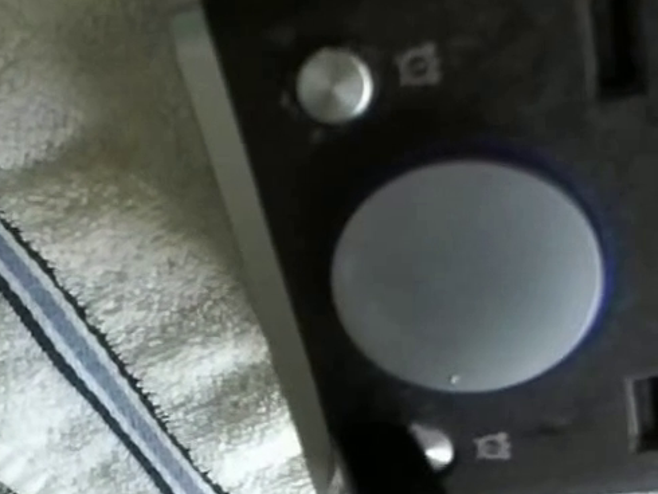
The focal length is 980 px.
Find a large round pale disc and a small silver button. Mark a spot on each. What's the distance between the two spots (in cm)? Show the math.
Large round pale disc: at (469, 274), depth ~ 14.3 cm
Small silver button: at (336, 85), depth ~ 13.5 cm
Gap in the image plane ~ 3.2 cm
Depth gap = 14.3 - 13.5 = 0.8 cm
Distance = sqrt(gap in the image plane**2 + depth gap**2) = sqrt(3.2**2 + 0.8**2) = 3.3 cm
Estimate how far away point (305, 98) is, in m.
0.137
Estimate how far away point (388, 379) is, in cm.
16.0
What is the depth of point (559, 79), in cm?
13.0
